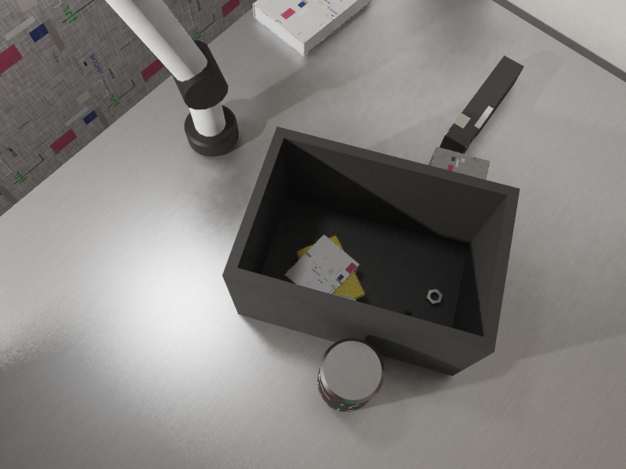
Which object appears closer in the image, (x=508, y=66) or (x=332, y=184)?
(x=332, y=184)

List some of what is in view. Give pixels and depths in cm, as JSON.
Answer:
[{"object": "nut", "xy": [437, 294], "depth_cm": 76.7}, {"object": "box", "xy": [482, 106], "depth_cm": 84.4}, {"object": "can", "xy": [350, 374], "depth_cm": 62.4}]

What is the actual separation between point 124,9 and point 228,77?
0.35 m

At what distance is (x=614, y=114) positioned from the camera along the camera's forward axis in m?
0.90

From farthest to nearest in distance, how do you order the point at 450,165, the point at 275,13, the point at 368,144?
the point at 275,13 → the point at 368,144 → the point at 450,165

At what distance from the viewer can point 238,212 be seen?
32.23 inches

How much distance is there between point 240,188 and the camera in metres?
0.83

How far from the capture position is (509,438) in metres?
0.71

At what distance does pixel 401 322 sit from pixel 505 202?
19.4cm

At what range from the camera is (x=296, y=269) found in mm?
753

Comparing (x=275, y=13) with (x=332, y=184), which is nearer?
(x=332, y=184)

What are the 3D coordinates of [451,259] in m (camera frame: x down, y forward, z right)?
(0.037, 0.794, 0.199)

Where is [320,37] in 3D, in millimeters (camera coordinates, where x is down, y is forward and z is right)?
(-333, 935, 13)

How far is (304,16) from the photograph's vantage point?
36.41 inches

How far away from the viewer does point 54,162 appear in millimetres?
1134

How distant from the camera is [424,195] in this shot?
27.70 inches

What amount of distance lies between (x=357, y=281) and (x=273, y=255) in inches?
5.05

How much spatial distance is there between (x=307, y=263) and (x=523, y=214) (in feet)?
1.10
